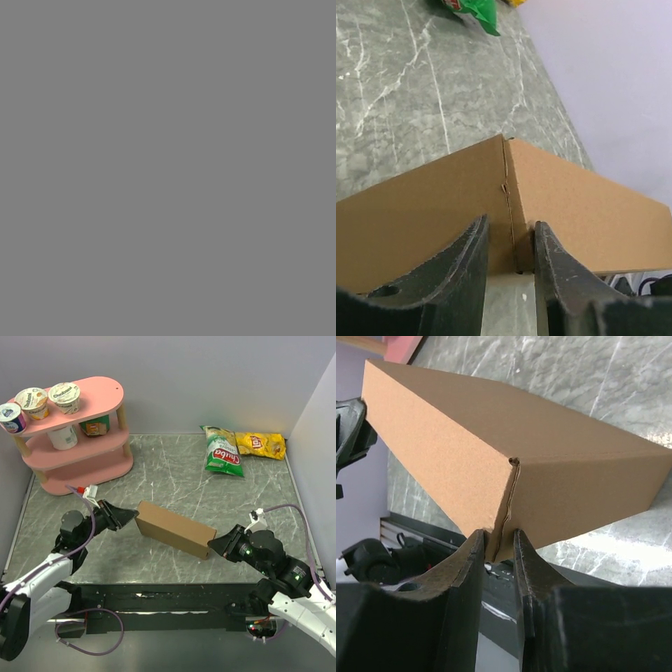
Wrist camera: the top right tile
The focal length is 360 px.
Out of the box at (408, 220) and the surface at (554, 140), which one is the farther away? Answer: the surface at (554, 140)
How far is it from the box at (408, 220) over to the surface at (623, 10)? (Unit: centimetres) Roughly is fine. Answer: 71 cm
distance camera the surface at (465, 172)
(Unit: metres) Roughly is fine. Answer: 0.17 m
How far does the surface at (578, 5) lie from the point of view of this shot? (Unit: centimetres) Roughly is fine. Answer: 78 cm
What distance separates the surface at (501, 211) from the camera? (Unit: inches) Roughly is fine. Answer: 6 in
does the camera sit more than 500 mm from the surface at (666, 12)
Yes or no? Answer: yes
